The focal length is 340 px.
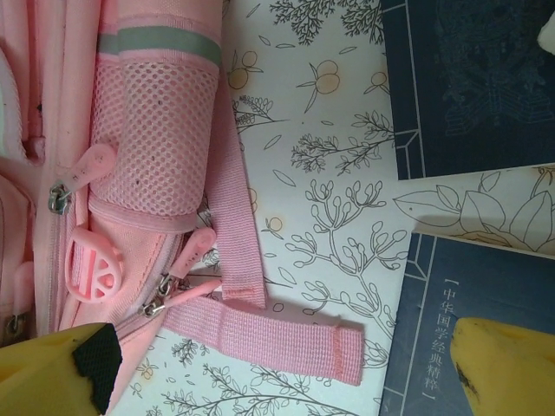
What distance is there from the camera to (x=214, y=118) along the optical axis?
6.92 inches

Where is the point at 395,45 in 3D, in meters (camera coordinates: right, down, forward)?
(0.046, -0.065, 0.134)

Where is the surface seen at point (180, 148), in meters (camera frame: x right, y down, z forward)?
(-0.043, -0.025, 0.145)

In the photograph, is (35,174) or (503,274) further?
(35,174)

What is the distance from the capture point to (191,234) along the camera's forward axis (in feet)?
0.58

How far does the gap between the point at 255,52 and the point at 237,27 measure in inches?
0.70

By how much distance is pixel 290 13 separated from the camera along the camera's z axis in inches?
6.25

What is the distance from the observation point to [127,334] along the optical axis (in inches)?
7.12

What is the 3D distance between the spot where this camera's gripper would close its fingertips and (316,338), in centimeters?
7.4

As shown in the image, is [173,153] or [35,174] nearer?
[173,153]

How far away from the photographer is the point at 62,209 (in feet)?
0.54

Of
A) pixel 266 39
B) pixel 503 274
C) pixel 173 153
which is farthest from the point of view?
pixel 266 39

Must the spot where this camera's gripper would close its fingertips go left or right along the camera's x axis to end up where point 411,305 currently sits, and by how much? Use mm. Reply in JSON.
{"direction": "right", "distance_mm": 52}

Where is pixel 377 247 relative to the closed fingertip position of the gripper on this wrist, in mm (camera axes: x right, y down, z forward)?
(41, -18, 54)

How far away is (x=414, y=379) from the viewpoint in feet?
0.45

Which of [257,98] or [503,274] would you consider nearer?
[503,274]

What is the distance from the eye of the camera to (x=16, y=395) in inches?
2.38

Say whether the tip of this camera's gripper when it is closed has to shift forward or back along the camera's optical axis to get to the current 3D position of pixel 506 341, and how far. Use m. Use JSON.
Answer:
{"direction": "back", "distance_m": 0.019}

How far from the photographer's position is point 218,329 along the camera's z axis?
177 mm

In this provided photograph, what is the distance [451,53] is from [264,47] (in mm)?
85

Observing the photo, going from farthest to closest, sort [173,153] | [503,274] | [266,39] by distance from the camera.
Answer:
[266,39], [173,153], [503,274]

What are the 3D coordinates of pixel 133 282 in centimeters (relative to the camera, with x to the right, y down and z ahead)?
(-7.3, 3.7, 16.7)

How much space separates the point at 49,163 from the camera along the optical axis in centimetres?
16.7

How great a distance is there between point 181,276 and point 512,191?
15.3 cm

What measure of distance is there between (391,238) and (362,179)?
28mm

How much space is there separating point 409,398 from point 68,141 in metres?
0.19

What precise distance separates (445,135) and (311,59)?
69mm
